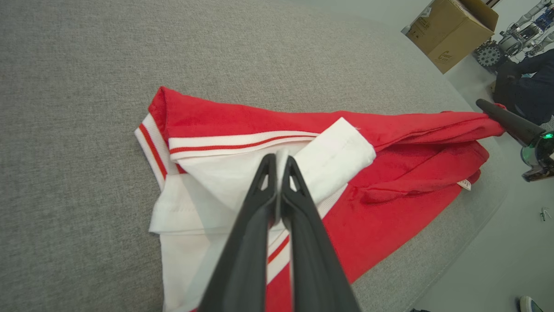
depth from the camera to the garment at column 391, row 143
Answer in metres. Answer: It's roughly 0.218 metres from the lens.
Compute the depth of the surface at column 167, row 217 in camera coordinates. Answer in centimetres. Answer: 13.9 centimetres or so.
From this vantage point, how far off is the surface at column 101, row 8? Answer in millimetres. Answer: Depth: 192 millimetres.
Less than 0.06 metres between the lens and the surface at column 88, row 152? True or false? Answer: false
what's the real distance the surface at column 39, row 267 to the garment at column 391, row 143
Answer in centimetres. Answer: Approximately 26.7 centimetres.
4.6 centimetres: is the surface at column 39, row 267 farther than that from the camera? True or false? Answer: true
